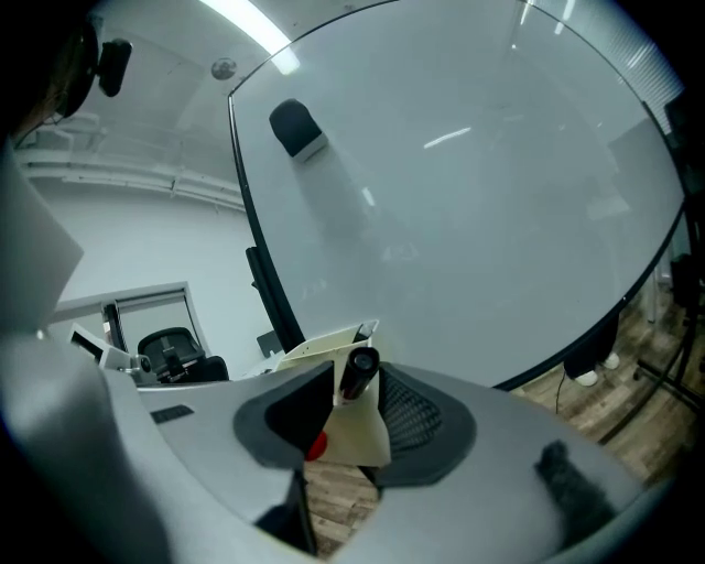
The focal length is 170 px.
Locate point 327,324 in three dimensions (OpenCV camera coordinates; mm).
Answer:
(-36, 56, 212)

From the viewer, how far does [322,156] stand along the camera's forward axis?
0.190 meters

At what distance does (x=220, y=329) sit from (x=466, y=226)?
2.040m

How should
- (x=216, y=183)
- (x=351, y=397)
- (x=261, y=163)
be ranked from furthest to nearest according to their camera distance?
(x=216, y=183), (x=261, y=163), (x=351, y=397)

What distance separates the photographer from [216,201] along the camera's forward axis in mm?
1694

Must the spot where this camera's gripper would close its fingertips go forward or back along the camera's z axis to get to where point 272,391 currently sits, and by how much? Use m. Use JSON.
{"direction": "back", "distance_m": 0.047}

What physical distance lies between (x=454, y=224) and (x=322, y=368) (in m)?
0.177

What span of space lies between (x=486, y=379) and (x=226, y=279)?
2.280 meters

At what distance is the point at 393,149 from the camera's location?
162mm

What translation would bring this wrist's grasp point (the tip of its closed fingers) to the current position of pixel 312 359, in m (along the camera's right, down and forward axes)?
(-0.038, 0.029, 0.056)

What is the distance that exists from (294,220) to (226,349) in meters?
1.855

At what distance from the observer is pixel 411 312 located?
17.6cm

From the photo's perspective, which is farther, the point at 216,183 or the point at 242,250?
the point at 242,250

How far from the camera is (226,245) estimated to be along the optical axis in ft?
5.989

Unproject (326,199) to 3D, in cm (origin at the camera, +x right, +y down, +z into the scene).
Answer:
(-3.6, -10.2, 19.5)

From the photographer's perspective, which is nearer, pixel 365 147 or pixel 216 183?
pixel 365 147

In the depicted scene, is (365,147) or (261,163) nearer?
(365,147)

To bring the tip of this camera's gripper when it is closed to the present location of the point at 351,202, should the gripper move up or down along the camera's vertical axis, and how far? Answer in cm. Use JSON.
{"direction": "up", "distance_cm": 14.7}

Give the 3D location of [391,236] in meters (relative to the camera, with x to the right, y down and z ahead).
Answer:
(0.039, -0.049, 0.175)

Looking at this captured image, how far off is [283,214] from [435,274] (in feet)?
0.701

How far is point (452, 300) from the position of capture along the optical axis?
0.161 meters

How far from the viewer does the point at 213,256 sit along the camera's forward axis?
1617mm

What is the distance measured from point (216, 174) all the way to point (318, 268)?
9.284 feet

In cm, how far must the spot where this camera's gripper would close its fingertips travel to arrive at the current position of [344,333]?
9.6

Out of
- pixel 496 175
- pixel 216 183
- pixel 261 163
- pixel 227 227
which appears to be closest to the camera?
pixel 496 175

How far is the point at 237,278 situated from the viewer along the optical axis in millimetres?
1817

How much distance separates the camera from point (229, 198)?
179.9 centimetres
